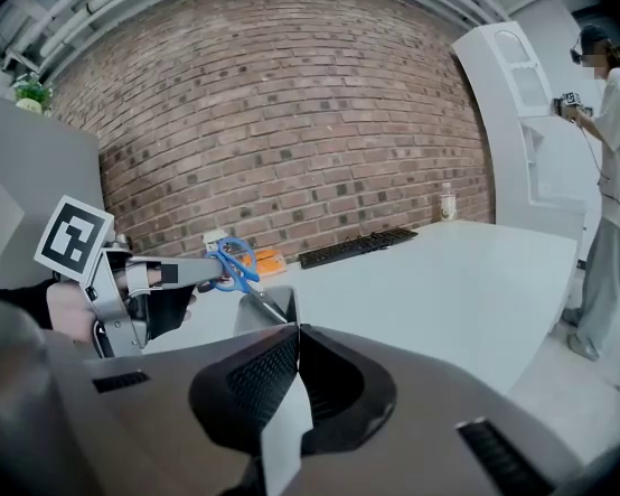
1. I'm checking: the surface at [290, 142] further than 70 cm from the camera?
no
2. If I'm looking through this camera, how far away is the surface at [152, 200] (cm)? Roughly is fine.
49 cm
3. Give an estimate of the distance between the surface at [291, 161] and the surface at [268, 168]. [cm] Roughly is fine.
9 cm
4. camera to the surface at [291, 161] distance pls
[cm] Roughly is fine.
57 cm
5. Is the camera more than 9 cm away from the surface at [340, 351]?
no
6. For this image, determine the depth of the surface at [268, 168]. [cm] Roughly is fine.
56 cm
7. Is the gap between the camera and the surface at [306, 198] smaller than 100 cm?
yes
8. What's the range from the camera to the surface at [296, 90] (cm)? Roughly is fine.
51 cm
